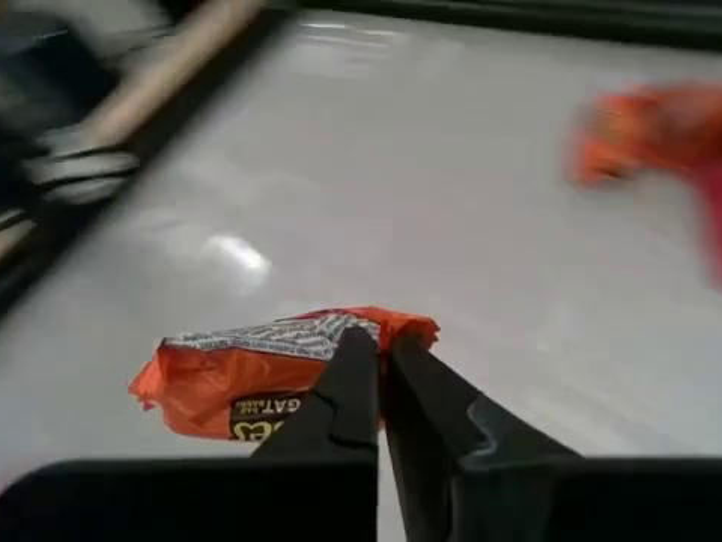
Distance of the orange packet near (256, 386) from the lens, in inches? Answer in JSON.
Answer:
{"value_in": 4.0}
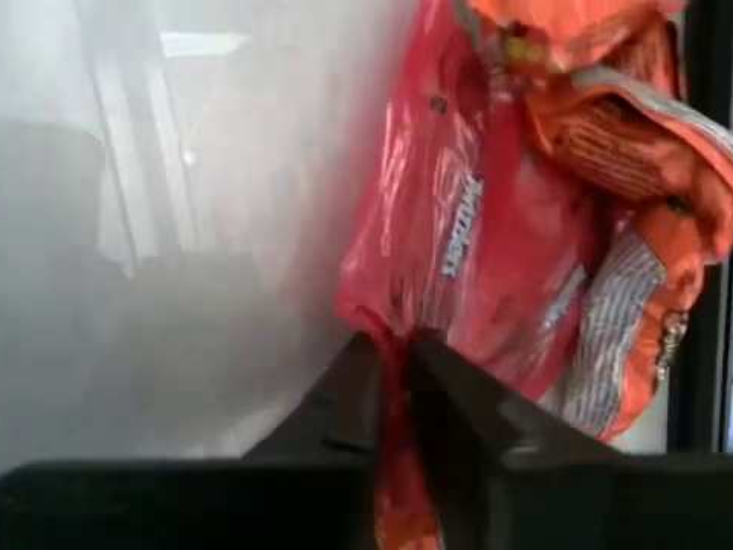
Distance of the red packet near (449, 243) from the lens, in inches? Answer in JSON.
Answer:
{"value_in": 4.6}
